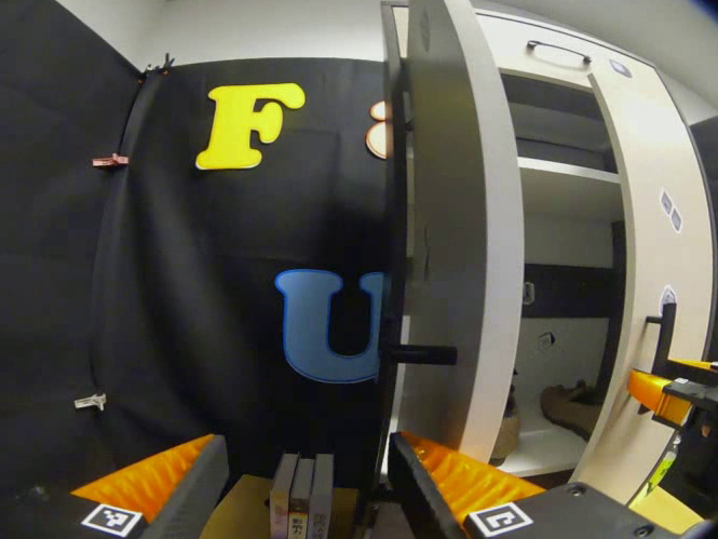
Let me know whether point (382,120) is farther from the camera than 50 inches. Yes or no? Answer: no
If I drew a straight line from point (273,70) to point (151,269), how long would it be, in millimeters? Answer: 763 millimeters
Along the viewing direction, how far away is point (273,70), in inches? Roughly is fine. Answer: 34 inches
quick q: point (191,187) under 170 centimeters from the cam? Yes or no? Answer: yes
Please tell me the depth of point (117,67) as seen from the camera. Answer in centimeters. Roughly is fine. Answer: 63 centimeters
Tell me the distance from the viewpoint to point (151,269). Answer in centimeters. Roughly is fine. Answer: 79 centimeters
